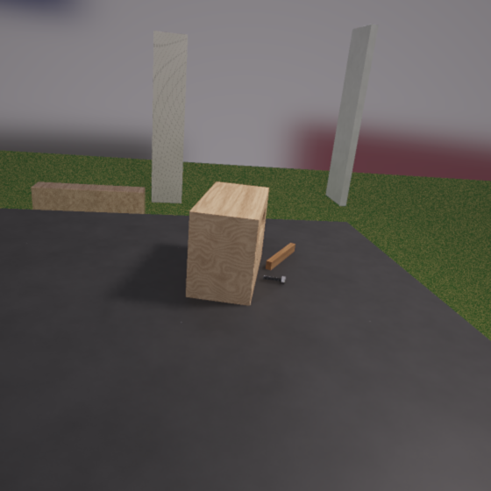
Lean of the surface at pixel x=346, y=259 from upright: 90°
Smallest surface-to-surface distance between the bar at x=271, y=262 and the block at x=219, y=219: 1 centimetre
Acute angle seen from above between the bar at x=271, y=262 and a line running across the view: 63°
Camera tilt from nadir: 69°
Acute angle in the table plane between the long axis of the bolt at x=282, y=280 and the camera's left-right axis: 10°
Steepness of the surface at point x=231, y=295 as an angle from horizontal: 90°
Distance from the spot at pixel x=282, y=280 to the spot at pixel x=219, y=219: 14 centimetres
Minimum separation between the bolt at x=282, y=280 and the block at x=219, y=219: 1 centimetre
